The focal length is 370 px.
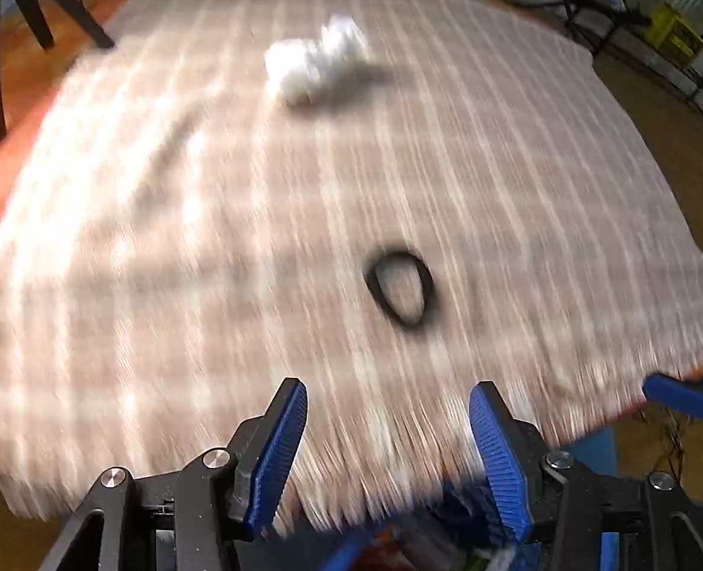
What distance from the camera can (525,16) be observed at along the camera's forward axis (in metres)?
0.473

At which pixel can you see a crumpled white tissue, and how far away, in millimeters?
[319,61], 206 millimeters

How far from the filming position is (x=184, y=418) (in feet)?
0.482

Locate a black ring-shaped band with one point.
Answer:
(398, 290)

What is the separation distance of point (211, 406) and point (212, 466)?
0.278 ft

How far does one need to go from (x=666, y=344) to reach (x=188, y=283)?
1.176ft

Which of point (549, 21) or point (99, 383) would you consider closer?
point (99, 383)

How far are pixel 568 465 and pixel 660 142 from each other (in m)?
1.727

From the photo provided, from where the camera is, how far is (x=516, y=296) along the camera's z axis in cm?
20.4

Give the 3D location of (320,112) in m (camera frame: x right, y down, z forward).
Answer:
(-0.023, -0.116, 0.228)

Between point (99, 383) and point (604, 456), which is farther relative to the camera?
point (604, 456)

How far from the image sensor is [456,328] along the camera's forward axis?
189 mm

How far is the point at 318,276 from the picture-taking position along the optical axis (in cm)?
18.4

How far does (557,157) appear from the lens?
0.891 ft

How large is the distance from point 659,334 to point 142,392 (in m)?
0.368

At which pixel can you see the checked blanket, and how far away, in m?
[264,247], 0.183 m

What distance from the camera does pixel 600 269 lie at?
23.2cm

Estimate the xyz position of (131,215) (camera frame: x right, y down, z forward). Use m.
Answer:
(-0.122, -0.039, 0.174)

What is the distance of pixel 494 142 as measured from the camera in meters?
0.255

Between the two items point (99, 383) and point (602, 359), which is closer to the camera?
point (99, 383)
